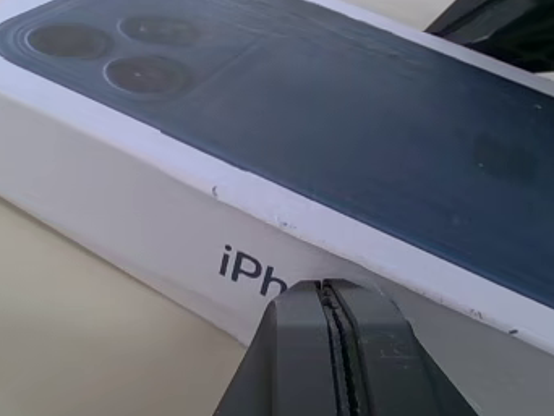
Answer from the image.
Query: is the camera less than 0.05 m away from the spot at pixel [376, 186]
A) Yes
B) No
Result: B
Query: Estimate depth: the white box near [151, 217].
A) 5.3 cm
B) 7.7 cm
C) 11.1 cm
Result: C
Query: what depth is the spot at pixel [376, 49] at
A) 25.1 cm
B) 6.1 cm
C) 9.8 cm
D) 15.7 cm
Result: D
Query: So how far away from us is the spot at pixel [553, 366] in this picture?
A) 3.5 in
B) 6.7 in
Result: A
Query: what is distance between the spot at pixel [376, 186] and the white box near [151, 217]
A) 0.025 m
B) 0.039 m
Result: B
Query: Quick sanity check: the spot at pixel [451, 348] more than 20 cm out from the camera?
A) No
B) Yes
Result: A
